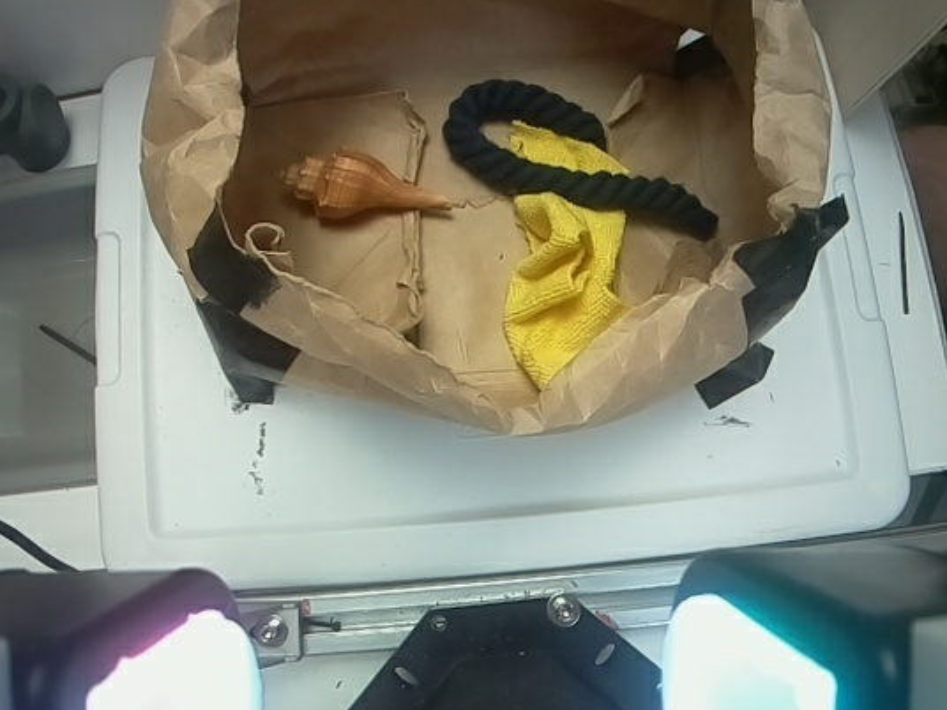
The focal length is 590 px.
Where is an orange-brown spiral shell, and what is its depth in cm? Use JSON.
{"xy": [357, 188], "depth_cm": 28.3}
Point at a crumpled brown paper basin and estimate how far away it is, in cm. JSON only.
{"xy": [184, 128], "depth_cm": 20.3}
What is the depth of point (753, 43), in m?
0.204
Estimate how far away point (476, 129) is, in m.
0.300
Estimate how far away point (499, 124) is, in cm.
31.1
